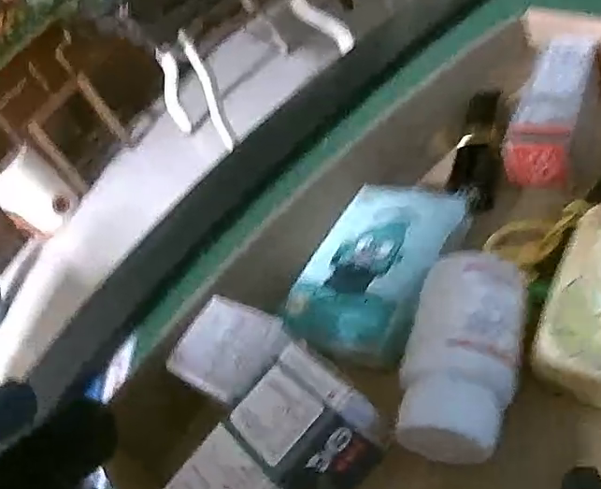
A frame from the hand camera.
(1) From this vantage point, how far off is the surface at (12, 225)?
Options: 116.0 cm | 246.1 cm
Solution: 246.1 cm
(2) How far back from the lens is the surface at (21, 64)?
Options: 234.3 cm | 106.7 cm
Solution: 234.3 cm
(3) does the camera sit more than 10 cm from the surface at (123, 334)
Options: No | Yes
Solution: Yes
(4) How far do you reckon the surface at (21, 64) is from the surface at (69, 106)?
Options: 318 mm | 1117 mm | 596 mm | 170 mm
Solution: 318 mm
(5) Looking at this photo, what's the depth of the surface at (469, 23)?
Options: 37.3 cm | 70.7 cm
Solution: 37.3 cm
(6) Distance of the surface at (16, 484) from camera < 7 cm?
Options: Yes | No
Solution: No
